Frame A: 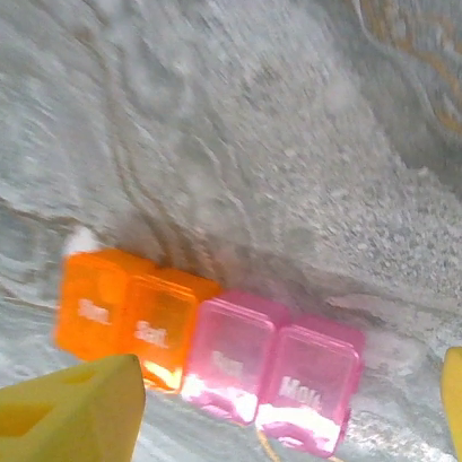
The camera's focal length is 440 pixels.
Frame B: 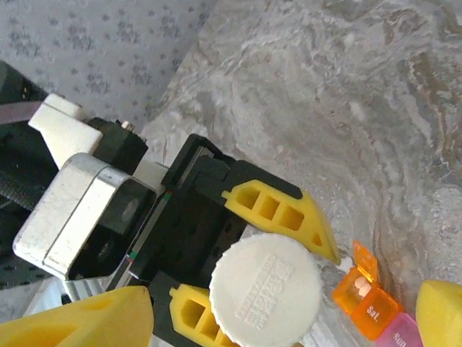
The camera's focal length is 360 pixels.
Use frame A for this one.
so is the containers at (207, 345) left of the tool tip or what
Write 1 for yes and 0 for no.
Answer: 1
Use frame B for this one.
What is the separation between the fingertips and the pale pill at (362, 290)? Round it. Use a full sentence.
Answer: The Euclidean distance from the gripper fingertips to the pale pill at (362, 290) is 27 cm.
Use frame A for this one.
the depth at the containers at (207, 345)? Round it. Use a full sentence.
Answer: Relative to the camera, the containers at (207, 345) sits at a depth of 15 cm.
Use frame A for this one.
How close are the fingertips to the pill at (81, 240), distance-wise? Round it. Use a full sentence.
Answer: The pill at (81, 240) is located 14 cm from the end effector's fingertips.
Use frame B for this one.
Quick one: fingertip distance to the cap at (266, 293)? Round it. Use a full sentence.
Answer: The cap at (266, 293) sits 3 cm from the gripper's fingertips.
